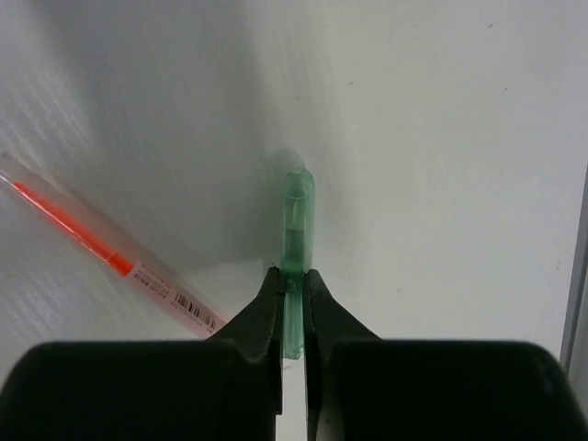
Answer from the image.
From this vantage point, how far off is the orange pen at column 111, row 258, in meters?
0.134

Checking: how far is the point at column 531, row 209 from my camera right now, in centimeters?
21.1

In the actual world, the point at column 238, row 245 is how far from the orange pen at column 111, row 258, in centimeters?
4.8

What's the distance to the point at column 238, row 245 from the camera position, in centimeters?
15.2

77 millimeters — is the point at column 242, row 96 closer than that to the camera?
no

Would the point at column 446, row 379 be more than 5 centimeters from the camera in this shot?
no

